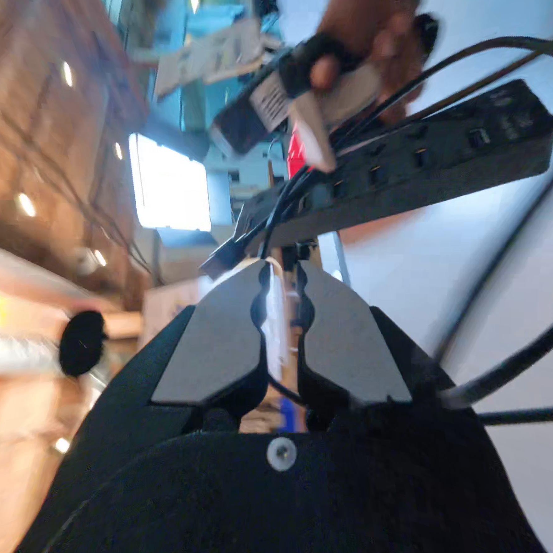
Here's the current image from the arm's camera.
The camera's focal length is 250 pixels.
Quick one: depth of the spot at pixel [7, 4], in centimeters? 293.8
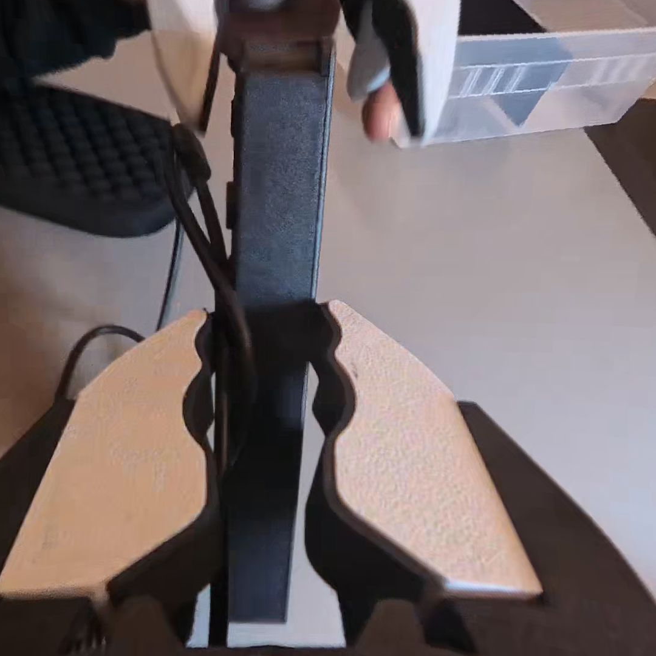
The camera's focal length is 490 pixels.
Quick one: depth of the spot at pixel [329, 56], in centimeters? 11.3
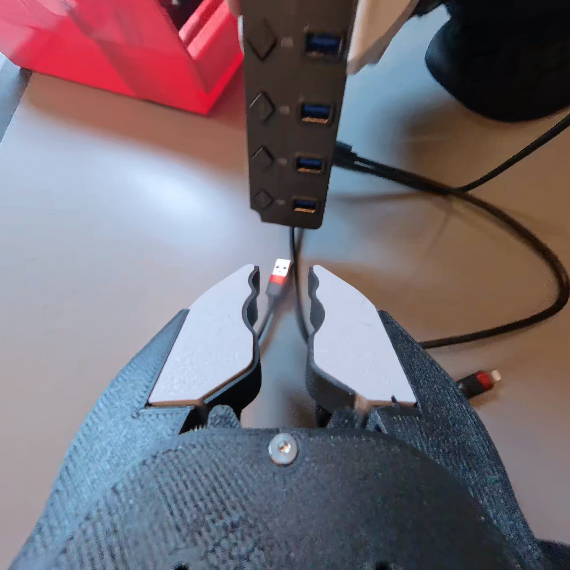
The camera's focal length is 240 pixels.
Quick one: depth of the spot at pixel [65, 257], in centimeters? 20.1
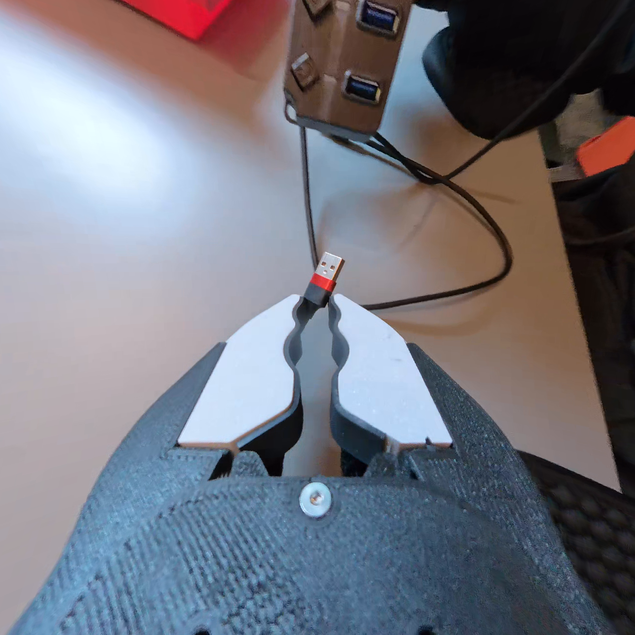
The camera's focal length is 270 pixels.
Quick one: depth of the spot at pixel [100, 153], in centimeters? 17.4
